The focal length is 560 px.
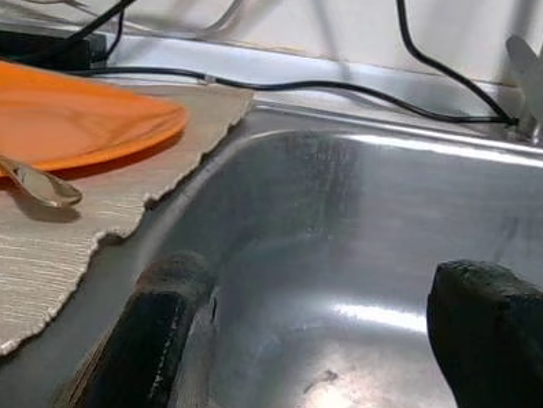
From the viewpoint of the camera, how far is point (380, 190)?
1.513 ft

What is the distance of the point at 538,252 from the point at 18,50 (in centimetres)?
48.7

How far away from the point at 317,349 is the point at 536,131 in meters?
0.258

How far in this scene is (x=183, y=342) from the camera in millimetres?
71

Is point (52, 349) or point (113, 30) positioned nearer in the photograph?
point (52, 349)

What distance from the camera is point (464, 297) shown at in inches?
3.41

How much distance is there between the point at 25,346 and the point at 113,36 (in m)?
0.449

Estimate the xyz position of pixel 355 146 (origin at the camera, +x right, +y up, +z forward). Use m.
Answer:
(0.068, 0.046, 0.449)

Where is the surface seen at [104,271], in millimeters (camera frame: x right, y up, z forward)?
(-57, -23, 191)

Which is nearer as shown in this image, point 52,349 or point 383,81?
point 52,349

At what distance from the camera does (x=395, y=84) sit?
0.530 m

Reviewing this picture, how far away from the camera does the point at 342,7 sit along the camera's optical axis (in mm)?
524

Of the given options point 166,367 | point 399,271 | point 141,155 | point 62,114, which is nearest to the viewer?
point 166,367

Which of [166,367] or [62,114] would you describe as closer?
[166,367]

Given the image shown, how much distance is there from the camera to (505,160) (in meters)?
0.445

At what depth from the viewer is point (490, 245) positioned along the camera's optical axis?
0.465m

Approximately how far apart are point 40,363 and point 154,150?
0.178 m

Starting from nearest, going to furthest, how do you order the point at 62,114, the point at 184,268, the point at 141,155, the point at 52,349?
the point at 184,268 → the point at 52,349 → the point at 141,155 → the point at 62,114

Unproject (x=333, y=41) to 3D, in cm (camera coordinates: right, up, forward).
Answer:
(6.0, 15.5, 53.8)

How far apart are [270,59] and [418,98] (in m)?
0.147

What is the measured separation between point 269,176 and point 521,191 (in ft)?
0.685

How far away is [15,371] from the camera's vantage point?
13.6 cm

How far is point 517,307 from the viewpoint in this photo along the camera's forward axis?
0.242 ft
